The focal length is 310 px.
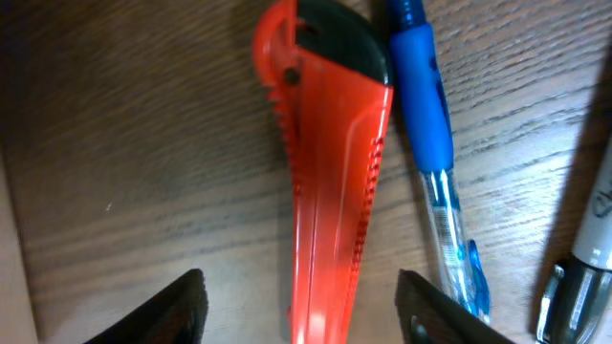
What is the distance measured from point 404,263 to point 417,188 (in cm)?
3.3

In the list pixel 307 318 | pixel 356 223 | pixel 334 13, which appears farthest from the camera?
pixel 307 318

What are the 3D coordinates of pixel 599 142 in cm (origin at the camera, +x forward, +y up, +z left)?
(9.3, 0.9, -9.0)

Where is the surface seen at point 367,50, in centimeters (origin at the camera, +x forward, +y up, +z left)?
(7.7, 3.0, -1.6)

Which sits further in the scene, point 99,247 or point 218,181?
point 99,247

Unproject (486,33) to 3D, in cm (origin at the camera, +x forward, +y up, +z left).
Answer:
(8.6, 3.9, -5.1)

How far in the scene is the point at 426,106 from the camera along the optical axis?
8.7 centimetres

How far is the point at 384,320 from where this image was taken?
0.439ft

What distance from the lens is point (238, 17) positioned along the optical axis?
94mm

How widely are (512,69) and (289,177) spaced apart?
0.251 ft

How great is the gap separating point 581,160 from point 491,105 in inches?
1.34

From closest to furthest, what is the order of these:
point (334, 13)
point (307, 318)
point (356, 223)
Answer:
point (334, 13) → point (356, 223) → point (307, 318)

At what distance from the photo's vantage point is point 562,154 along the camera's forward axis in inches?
3.78

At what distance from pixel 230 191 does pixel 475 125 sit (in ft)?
0.288

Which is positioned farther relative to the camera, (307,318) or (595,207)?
(307,318)

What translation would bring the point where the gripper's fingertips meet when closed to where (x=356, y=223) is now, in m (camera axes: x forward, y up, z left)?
(0.004, 0.018, -0.017)

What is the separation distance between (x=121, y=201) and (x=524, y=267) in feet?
0.525

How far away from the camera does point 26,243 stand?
0.148 meters

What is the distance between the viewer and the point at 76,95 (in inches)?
4.42

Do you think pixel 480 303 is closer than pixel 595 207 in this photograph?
No

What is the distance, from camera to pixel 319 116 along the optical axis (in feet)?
0.276

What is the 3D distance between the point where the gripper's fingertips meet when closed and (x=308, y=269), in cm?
1.8

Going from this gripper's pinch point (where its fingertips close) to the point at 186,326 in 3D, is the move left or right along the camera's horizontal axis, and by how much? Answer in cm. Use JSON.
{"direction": "left", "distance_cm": 3.0}

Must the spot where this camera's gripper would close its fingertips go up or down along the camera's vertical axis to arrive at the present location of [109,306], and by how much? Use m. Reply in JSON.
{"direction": "down", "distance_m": 0.035}

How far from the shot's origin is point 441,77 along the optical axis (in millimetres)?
93

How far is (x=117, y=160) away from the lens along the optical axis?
12.1 cm
